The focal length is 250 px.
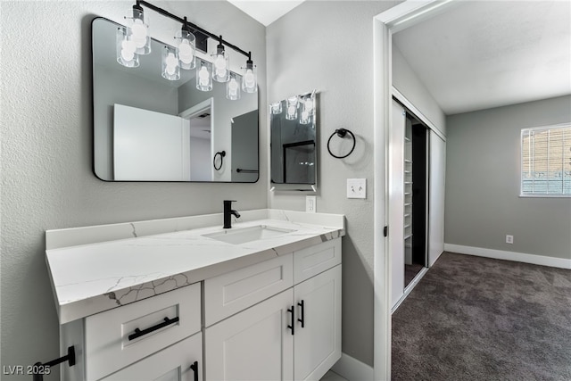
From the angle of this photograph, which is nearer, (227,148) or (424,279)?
(227,148)

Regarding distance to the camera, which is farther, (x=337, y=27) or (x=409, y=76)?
(x=409, y=76)

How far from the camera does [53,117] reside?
1053 mm

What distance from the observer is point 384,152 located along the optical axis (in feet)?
4.55

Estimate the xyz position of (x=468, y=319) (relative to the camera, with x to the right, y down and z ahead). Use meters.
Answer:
(1.58, 1.11, 2.13)

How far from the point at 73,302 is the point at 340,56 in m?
1.66

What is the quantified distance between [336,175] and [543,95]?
387 centimetres

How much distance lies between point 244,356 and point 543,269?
448 cm

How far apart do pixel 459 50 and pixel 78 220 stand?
311cm

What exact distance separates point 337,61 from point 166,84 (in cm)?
102

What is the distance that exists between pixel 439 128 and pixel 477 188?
1250 mm

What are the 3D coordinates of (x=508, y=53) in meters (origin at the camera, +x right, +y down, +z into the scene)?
(2.10, -1.28, 2.32)

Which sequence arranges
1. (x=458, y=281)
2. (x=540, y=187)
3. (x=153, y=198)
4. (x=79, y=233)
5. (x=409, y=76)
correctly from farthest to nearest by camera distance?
(x=540, y=187)
(x=458, y=281)
(x=409, y=76)
(x=153, y=198)
(x=79, y=233)

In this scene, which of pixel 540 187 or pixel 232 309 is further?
pixel 540 187

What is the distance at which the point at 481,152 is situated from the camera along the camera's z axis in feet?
13.2

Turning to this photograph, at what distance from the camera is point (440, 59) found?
2426mm

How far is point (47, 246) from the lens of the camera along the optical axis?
3.36 feet

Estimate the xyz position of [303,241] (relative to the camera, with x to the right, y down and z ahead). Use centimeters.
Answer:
(9, 24, 118)

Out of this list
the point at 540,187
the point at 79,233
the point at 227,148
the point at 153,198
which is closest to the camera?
the point at 79,233

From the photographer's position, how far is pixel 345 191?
151cm

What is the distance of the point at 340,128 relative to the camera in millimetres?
1539

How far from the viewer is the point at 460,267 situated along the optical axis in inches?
138

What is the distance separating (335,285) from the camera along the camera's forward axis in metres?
1.46
